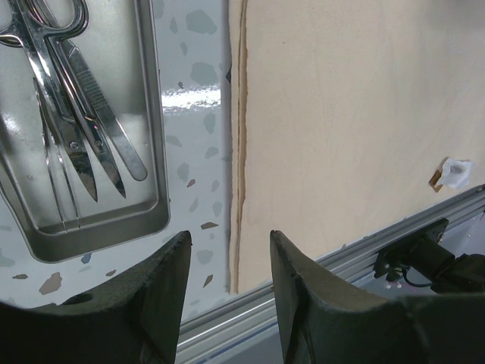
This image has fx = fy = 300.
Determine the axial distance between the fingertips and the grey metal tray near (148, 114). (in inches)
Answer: 3.5
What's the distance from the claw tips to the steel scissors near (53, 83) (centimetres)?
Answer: 12.9
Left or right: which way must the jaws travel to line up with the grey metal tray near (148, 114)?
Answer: left
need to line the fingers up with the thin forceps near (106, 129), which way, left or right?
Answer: left
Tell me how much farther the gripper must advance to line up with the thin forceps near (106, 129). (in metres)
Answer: 0.073
